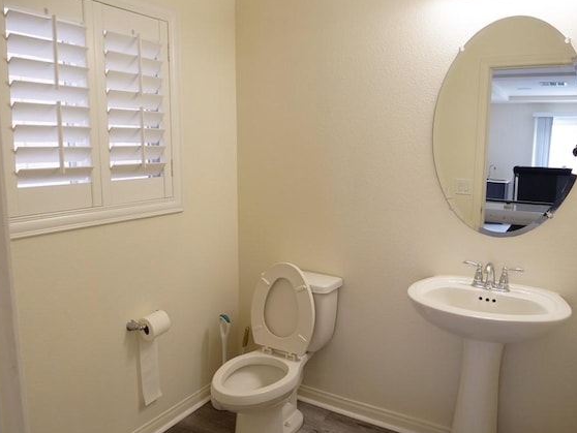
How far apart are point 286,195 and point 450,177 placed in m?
0.91

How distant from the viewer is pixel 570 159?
6.67 feet

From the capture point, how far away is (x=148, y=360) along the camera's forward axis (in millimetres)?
2356

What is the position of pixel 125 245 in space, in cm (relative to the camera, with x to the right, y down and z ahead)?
(-76, 14, 223)

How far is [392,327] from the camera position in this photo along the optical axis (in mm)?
2503

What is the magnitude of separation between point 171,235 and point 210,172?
44 cm

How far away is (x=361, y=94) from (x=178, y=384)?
1828 millimetres

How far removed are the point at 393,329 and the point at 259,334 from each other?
28.4 inches

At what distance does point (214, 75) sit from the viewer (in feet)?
8.79

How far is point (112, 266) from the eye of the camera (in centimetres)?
217

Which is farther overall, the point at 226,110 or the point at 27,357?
the point at 226,110

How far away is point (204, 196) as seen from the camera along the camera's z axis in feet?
8.78

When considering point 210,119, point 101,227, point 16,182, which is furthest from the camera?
point 210,119

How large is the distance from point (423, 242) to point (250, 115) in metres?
1.23

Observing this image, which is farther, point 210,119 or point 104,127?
point 210,119

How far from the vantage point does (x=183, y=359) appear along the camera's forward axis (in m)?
2.62

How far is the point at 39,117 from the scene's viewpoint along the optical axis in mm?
1818

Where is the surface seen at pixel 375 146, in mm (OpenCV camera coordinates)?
(441, -355, 2441)

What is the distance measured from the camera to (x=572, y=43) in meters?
1.98

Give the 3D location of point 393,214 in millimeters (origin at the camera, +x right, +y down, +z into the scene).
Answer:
(530, -10, 2433)

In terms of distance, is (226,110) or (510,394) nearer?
(510,394)

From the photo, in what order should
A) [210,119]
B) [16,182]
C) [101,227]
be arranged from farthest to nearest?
[210,119], [101,227], [16,182]

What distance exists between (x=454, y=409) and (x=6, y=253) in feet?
7.41
